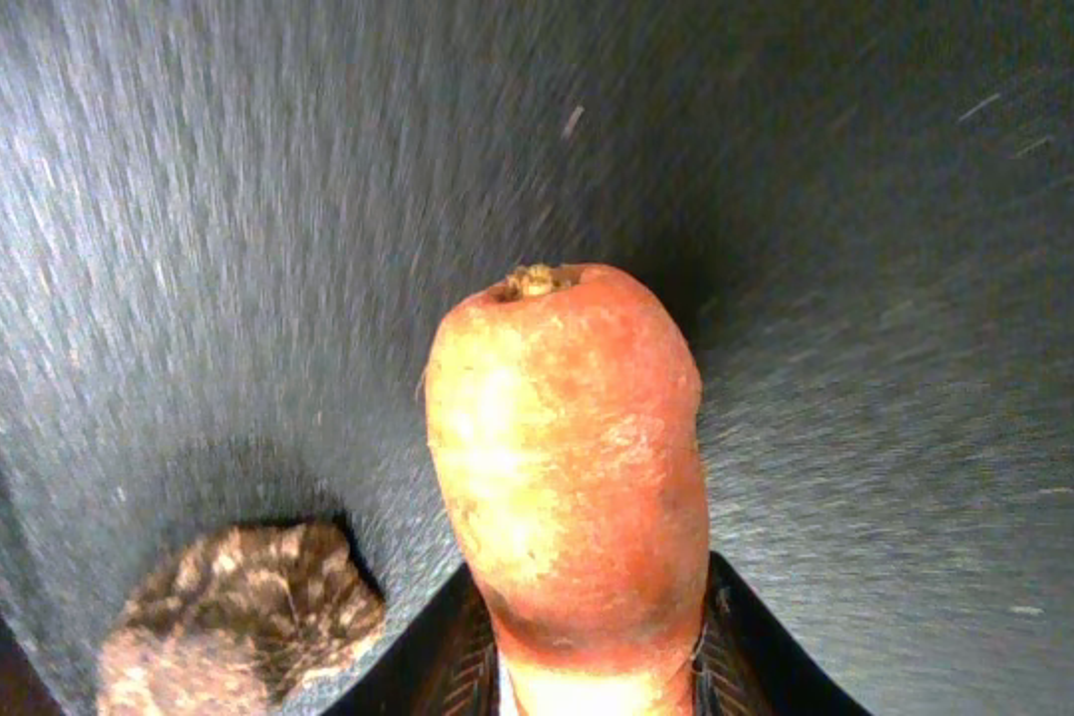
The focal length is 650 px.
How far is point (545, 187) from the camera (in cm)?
9.6
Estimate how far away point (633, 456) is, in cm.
7.0
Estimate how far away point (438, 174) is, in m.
0.09
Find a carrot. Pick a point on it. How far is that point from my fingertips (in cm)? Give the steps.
Where the fingertips would meet: pixel (595, 586), depth: about 9.5 cm
Carrot: pixel (567, 468), depth: about 6.8 cm
Ahead = object depth - fingertip depth = 6.8 - 9.5 = -2.7 cm
Right of the fingertips: about -0.3 cm
Down from the fingertips: about -2.2 cm
Straight-line distance = sqrt(ahead^2 + right^2 + down^2) = sqrt((-2.7)^2 + (-0.3)^2 + (-2.2)^2) = 3.5 cm
